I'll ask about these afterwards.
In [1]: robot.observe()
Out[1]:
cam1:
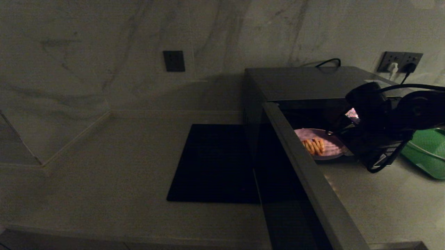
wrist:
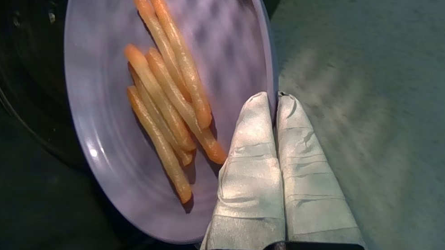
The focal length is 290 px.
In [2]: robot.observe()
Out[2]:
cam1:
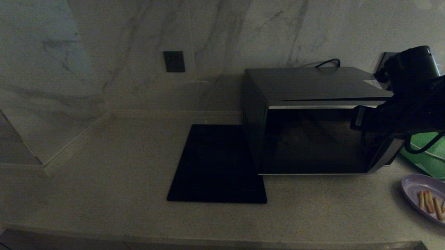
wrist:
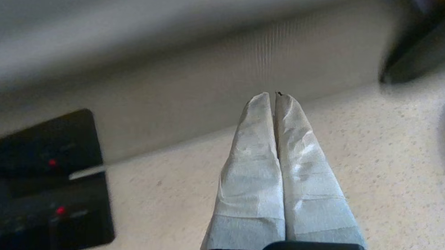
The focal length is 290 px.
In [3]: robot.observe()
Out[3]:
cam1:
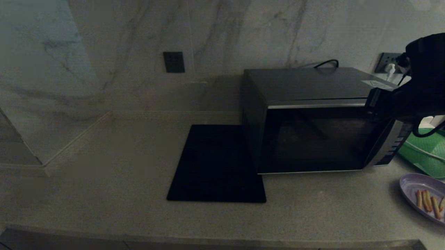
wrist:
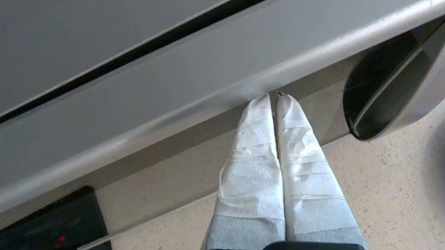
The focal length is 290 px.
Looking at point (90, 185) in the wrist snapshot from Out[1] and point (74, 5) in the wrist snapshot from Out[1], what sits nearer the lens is point (74, 5) in the wrist snapshot from Out[1].
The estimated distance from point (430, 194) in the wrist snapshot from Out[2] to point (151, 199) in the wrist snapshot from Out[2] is 32.9 centimeters.
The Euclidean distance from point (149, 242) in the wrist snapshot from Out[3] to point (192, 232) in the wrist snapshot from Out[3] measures 5.8 centimeters.
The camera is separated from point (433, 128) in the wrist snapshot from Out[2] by 32.6 centimeters.
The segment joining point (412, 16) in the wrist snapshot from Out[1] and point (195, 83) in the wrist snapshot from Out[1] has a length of 17.2 centimeters.
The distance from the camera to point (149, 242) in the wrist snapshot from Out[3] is 38.4 centimeters.
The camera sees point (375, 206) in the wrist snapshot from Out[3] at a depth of 33.3 centimeters.
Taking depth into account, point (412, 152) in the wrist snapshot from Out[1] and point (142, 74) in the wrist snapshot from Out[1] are 21.0 centimeters apart.
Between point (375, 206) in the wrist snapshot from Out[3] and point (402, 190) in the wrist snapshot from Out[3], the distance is 3.8 centimeters.
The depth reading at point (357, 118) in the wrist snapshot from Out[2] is 33.9 centimeters.
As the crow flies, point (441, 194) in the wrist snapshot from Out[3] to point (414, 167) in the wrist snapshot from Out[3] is 4.1 centimeters.
